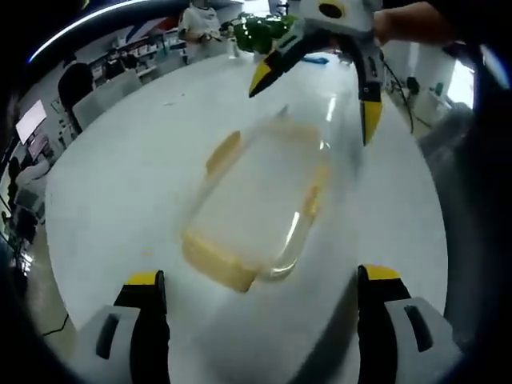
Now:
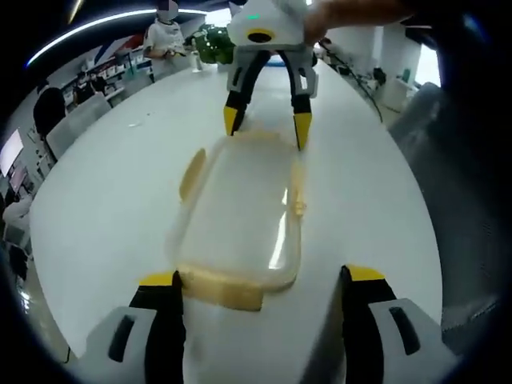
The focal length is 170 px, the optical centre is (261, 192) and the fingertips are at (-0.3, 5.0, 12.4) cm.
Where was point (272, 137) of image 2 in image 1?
[310, 131]
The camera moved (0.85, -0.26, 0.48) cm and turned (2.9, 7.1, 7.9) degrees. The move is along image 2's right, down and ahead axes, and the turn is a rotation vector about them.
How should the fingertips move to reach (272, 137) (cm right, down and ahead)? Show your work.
Match in image 1: (310, 131)
Lens distortion: small
With the camera's turn undone = (310, 131) rotated by (-2.9, -7.1, -7.9) degrees = (279, 137)
Disparity in x = 279 − 272 = 7 px, too small to triangulate
Depth ≈ 23.5 cm
Right of the camera ≈ 1.6 cm
Down from the camera ≈ -7.9 cm
From the fingertips = (right, down, depth) − fingertips = (1.6, -7.9, 23.5) − (-0.3, 5.0, 12.4) = (1.9, -12.9, 11.1) cm
Between the fingers? no
